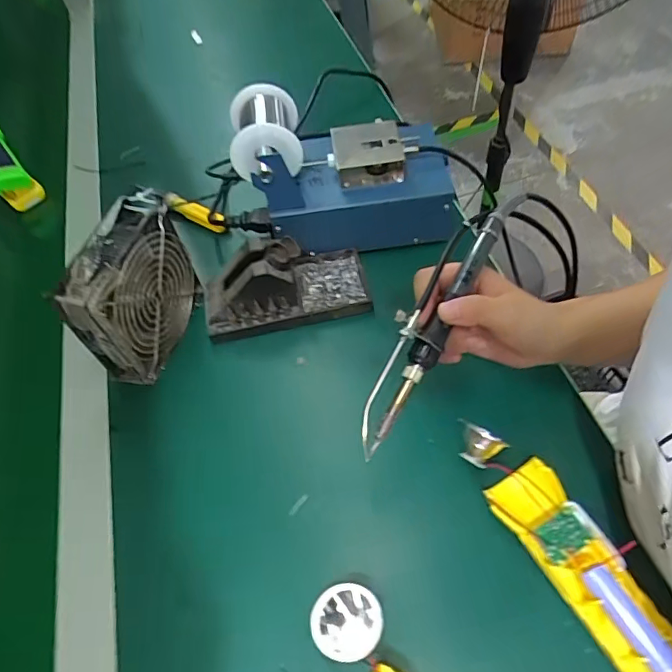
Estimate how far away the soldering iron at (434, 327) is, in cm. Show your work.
Opposite edges: (511, 198), (365, 460)
Real size across the view ≈ 19.7 cm
Apparent size = √((511 - 365)² + (460 - 198)²) = 300 px
Focal length ≈ 500 px
Distance = focal length × real size / apparent size = 500 × 19.7 / 300 = 32.8 cm
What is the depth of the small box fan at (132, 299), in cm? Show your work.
Opposite edges: (161, 194), (75, 336)
Real size across the view ≈ 15.1 cm
Apparent size = √((161 - 75)² + (336 - 194)²) = 166 px
Distance = focal length × real size / apparent size = 500 × 15.1 / 166 = 45.5 cm
